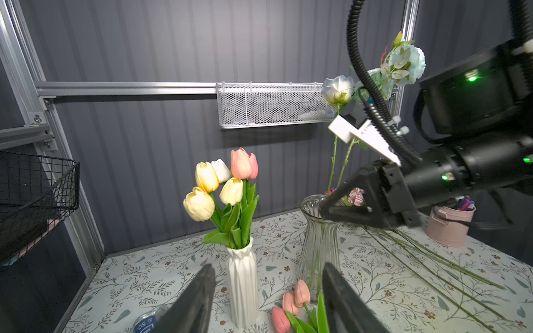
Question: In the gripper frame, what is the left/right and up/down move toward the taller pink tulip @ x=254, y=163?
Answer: 0.8 inches to the left; 1.9 inches down.

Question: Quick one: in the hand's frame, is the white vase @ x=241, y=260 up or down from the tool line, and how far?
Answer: 8.2 inches down.

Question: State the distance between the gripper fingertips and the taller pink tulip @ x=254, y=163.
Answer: 8.9 inches.

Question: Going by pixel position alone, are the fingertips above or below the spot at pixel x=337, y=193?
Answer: Below.

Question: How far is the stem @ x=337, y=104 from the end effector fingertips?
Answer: 17.5 inches.

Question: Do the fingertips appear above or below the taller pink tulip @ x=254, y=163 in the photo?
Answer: Below.

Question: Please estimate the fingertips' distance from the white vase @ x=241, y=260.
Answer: 10.7 inches.

